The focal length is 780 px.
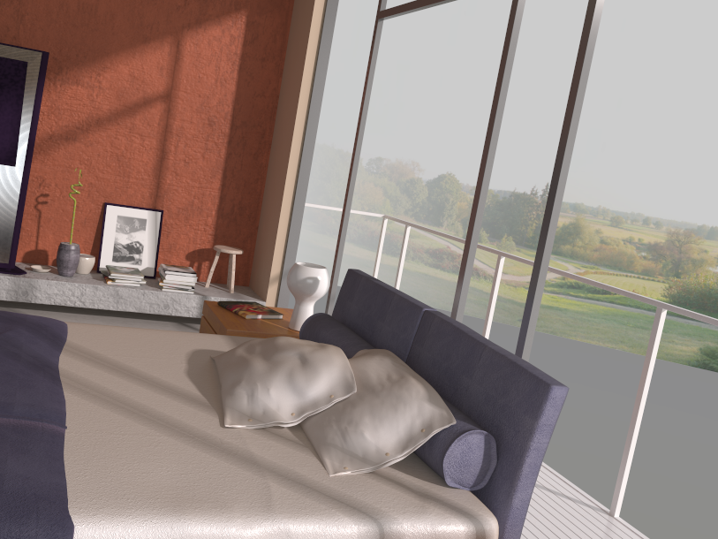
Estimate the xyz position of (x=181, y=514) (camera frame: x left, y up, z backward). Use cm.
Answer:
(43, -59, -186)

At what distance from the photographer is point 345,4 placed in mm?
23204

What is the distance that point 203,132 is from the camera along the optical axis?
20.5ft

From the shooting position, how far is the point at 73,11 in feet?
18.9

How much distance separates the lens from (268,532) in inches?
75.8

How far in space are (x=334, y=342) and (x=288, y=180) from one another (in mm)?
2966

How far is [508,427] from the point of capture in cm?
237

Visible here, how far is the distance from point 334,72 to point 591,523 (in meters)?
21.2

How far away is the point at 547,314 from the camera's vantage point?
22119 mm

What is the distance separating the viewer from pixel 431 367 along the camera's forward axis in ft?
9.33

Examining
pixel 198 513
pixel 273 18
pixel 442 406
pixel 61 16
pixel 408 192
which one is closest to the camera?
pixel 198 513

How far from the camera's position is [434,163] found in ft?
74.7

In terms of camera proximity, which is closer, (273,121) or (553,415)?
(553,415)

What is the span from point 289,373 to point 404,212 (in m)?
20.6

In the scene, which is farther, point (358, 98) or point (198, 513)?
point (358, 98)

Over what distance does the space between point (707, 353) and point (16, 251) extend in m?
19.4

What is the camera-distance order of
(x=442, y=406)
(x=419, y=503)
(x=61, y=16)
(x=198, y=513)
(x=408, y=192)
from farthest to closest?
1. (x=408, y=192)
2. (x=61, y=16)
3. (x=442, y=406)
4. (x=419, y=503)
5. (x=198, y=513)

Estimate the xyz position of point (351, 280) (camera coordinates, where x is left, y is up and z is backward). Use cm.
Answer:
(3, -5, -369)

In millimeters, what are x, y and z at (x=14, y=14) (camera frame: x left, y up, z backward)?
(2514, 1860, -5605)

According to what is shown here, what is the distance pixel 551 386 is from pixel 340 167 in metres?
21.7

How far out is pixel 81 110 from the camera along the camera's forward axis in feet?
19.3

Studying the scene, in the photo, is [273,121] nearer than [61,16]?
No

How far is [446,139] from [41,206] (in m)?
17.7
